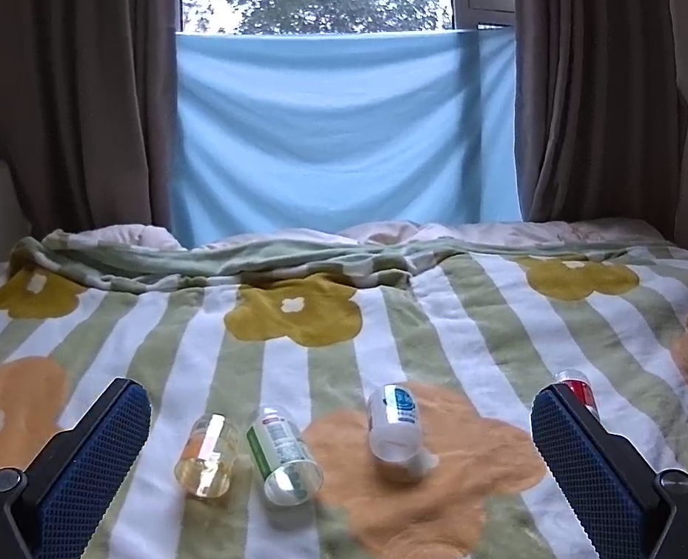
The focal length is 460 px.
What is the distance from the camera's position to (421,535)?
394mm

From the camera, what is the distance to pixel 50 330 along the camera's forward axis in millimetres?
674

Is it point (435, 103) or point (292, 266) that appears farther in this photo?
point (435, 103)

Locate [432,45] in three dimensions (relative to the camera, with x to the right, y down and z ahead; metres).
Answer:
(0.276, -0.719, 1.258)

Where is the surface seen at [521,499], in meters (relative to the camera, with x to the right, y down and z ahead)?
(0.184, 0.232, 0.411)

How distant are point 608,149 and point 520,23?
1.582ft

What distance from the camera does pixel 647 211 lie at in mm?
1289

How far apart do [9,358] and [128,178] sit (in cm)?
66.4

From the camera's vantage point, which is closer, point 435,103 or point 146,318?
point 146,318

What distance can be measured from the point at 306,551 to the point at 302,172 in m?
1.143

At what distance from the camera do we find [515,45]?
124.2 cm

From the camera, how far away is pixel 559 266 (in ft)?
2.813

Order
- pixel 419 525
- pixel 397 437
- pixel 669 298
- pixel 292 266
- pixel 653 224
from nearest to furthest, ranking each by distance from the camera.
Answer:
pixel 419 525 → pixel 397 437 → pixel 669 298 → pixel 292 266 → pixel 653 224

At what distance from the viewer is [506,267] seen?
2.865ft

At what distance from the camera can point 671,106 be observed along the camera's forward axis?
1118 mm

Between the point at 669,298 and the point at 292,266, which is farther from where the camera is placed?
the point at 292,266

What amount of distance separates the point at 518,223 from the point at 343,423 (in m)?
0.883

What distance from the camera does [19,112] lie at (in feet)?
3.277

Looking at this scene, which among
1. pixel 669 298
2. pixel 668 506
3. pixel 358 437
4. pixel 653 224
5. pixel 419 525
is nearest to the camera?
pixel 668 506

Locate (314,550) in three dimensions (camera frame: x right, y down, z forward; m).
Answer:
(-0.028, 0.258, 0.378)

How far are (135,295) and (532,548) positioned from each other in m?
0.824

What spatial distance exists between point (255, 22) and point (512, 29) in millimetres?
813

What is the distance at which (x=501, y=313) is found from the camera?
755mm
